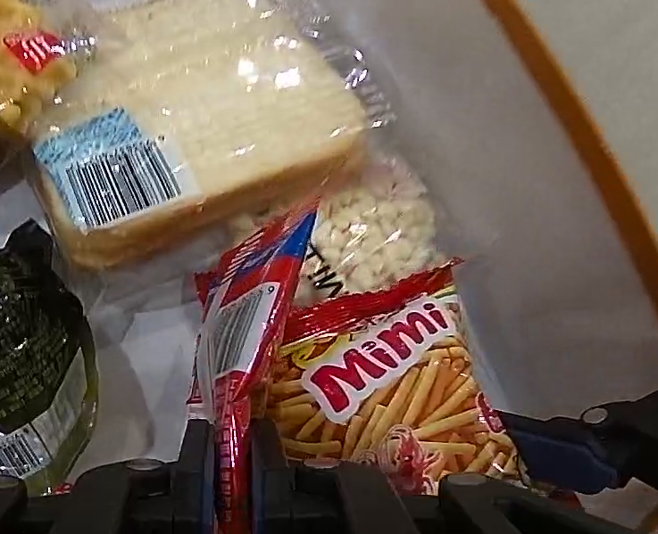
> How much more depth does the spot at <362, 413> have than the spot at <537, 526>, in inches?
Just about 3.6 inches.
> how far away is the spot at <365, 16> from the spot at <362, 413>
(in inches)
It's about 6.3 inches.
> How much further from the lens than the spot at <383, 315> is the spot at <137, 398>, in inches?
Roughly 1.7 inches.
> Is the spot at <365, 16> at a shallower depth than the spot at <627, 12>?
yes
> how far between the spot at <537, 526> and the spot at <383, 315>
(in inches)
Roughly 4.4 inches.
